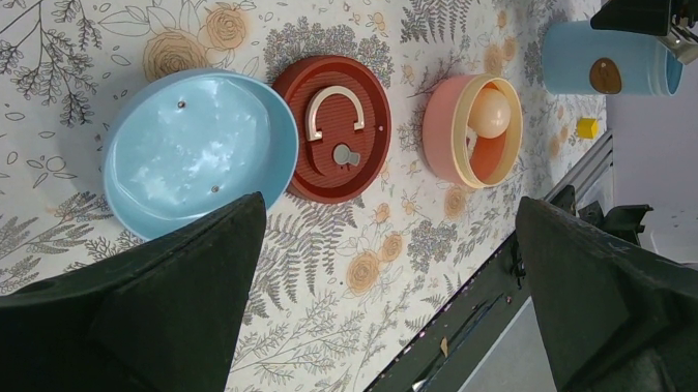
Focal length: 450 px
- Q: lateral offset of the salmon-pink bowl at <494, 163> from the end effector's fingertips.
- Maybe 0.108 meters to the right.
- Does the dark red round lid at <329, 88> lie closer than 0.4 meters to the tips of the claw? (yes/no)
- Yes
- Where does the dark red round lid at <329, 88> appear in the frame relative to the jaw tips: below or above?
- The dark red round lid at <329, 88> appears above the jaw tips in the frame.
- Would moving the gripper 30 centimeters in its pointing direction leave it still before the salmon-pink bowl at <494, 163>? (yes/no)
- No
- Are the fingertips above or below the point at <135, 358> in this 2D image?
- In the 2D image, the fingertips are above the point at <135, 358>.
